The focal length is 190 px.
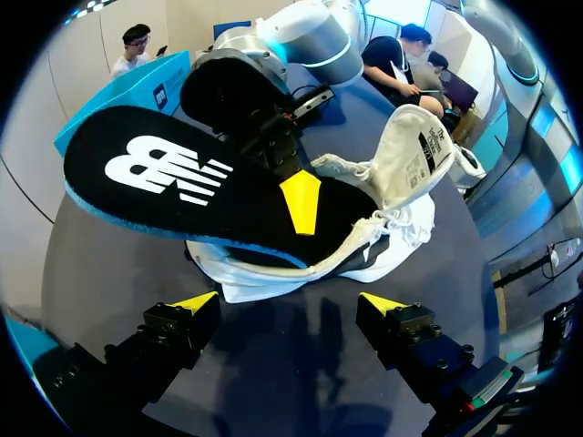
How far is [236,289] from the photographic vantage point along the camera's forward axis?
16.5 cm

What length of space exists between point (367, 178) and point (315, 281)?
0.395 ft

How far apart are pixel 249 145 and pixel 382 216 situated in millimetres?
124

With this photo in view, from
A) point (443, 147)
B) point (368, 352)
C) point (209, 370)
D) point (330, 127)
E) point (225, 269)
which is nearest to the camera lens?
point (443, 147)

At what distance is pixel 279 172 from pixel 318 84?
541 millimetres

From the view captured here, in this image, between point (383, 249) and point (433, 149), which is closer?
point (433, 149)

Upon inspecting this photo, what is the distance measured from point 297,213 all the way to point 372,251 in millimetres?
86

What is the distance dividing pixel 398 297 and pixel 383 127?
37.8 centimetres

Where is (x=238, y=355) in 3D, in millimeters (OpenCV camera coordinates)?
(-53, 135, 157)

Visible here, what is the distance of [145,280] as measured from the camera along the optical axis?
181 millimetres

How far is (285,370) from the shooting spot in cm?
15.4

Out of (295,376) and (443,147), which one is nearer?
(443,147)

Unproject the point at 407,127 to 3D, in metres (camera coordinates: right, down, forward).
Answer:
(0.088, -0.071, 0.111)

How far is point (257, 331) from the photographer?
0.172 metres

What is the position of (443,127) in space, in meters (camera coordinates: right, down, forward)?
(0.097, -0.060, 0.082)

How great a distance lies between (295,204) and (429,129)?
0.106 metres

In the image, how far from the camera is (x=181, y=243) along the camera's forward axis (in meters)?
0.211

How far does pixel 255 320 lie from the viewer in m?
0.178

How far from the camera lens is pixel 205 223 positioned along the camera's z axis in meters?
0.069

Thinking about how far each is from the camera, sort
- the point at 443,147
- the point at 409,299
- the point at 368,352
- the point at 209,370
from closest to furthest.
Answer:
the point at 443,147
the point at 209,370
the point at 368,352
the point at 409,299

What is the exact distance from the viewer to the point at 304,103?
135mm

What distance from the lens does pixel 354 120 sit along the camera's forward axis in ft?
1.241

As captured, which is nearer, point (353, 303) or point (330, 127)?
point (353, 303)
